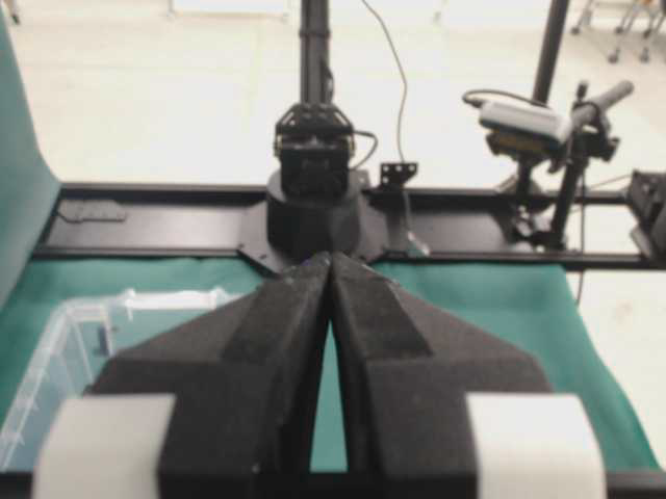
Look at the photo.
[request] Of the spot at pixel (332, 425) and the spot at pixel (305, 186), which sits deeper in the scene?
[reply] spot at pixel (305, 186)
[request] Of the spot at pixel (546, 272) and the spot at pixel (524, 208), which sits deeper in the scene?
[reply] spot at pixel (524, 208)
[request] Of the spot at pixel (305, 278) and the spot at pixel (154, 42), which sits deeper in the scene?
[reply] spot at pixel (154, 42)
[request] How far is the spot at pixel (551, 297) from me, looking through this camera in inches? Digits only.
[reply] 32.7
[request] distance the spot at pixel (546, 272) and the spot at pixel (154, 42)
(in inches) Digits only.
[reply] 106.7
